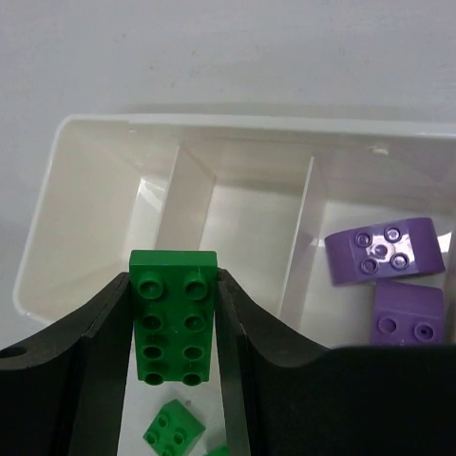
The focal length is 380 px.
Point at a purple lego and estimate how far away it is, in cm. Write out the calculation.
Location: (402, 247)
Opposite edges: (380, 224), (387, 278)
Apparent span = √((387 − 380)² + (278 − 224)²) = 54 px
Actual span ≈ 3.1 cm
Depth = focal length × actual span ÷ apparent span = 380 × 3.1 ÷ 54 = 21.8 cm
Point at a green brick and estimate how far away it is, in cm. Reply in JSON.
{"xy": [172, 280], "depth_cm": 13.4}
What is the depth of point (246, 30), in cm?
31.4
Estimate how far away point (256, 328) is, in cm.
8.8
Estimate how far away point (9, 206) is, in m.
0.419
